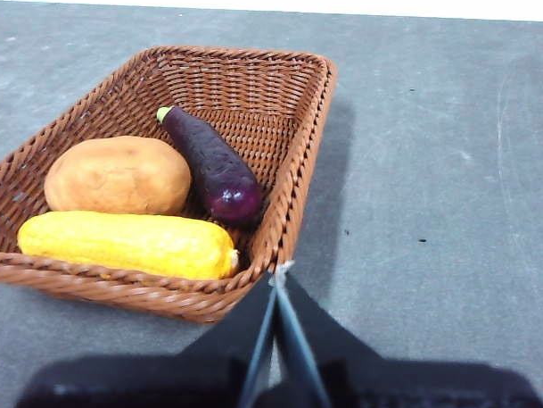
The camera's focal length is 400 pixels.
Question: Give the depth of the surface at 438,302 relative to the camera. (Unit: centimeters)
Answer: 24.5cm

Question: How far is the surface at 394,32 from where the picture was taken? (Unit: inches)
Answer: 23.6in

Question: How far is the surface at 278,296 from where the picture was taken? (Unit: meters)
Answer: 0.108m

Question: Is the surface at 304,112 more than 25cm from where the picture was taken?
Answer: Yes

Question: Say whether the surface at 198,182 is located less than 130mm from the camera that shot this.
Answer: No

